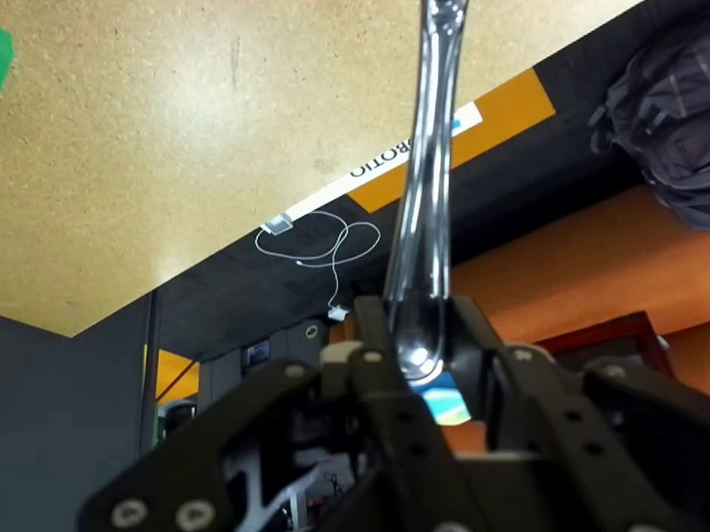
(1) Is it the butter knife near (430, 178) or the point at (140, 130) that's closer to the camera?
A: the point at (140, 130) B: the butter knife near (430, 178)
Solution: B
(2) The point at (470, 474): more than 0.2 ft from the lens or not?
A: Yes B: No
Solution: A
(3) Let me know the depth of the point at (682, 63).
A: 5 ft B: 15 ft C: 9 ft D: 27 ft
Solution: A
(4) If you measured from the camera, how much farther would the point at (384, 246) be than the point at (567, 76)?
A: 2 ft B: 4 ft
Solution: A
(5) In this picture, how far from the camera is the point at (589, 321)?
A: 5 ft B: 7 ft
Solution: B
